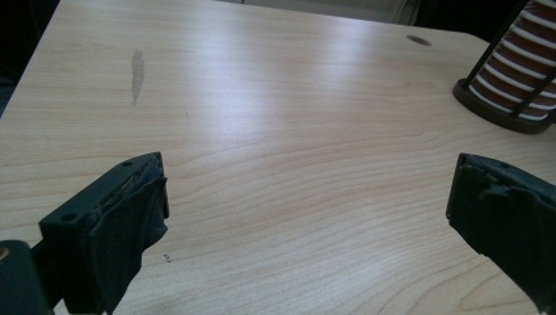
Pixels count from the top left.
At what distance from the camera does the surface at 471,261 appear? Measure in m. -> 0.160 metres
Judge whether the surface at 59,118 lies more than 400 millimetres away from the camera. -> No
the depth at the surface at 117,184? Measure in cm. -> 6.8 centimetres
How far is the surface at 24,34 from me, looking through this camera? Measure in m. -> 1.029 metres
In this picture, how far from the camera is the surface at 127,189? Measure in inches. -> 2.7 inches
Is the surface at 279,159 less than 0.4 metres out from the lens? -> Yes
